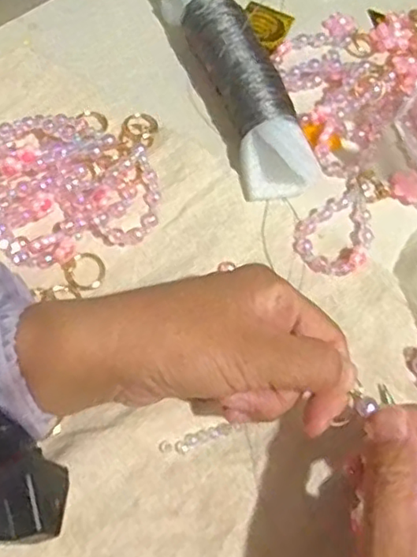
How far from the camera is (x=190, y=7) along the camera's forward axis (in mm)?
416

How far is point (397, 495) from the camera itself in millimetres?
263

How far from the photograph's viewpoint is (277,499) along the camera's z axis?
0.337 m

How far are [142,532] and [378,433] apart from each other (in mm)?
128

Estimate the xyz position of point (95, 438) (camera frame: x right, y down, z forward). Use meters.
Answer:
(-0.057, 0.079, 0.329)

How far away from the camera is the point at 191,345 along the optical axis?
0.268 meters

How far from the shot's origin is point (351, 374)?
292 mm

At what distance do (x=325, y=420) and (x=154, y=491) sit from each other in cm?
10.0

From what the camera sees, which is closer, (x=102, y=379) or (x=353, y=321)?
(x=102, y=379)

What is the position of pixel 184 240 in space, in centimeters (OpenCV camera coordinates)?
(-1.5, -2.4, 38.4)

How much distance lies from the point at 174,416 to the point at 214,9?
26.2 centimetres

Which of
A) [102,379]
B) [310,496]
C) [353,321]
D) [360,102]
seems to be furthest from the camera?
[360,102]

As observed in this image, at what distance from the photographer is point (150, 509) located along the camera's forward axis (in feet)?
1.082

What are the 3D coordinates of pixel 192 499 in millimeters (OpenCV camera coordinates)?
(-8, 108, 333)

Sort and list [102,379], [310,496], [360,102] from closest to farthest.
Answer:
[102,379] < [310,496] < [360,102]

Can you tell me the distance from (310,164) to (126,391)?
0.598 feet

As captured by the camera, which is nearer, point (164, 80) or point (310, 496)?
point (310, 496)

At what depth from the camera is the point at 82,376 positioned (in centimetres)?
27.2

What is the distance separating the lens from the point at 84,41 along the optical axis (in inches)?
16.98

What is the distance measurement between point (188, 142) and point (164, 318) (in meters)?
0.171

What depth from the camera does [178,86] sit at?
1.417 ft

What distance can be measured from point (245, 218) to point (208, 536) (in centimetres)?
17.7
